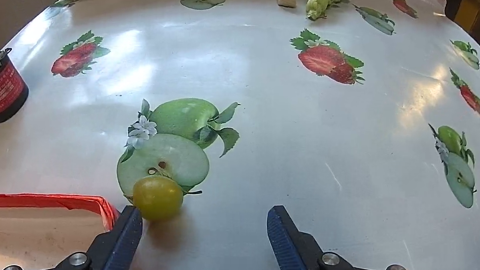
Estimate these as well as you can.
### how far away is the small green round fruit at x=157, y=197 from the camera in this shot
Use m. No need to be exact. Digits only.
0.13

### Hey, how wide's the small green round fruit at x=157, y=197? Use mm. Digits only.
28

